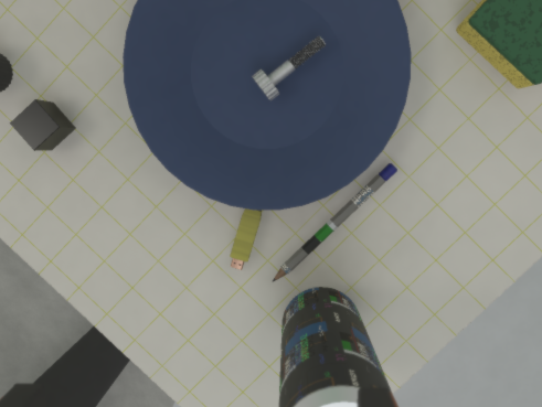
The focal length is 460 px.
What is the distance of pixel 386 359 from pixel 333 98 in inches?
7.09

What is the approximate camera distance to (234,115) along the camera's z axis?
0.29 meters

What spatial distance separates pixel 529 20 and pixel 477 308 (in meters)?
0.18

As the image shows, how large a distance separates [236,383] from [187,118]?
0.18 m

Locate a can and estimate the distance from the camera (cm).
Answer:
(323, 372), 19.5 cm

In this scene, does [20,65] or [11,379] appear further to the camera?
[11,379]

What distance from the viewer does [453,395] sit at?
1.25 m

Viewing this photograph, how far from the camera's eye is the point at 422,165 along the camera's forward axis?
0.977ft

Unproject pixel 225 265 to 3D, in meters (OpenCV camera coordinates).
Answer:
(-0.031, 0.042, 0.312)

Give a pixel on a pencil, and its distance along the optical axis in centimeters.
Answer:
(336, 221), 29.8 centimeters

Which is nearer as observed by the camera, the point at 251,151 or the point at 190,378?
the point at 251,151

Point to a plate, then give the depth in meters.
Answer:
(247, 28), 0.287 meters

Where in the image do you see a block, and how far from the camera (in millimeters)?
(42,125), 281 millimeters

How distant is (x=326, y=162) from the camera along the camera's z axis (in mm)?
286

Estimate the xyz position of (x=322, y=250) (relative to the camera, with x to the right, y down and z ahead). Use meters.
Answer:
(0.035, 0.032, 0.308)

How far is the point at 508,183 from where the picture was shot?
297 mm

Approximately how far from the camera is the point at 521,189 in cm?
29.7

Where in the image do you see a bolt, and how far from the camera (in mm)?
[286,68], 276 mm

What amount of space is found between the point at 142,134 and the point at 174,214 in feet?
0.20

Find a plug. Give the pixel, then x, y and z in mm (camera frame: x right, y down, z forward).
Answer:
[245,237], at (-17, 22, 301)

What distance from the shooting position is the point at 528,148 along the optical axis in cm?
29.4

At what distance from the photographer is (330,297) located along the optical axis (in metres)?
0.29
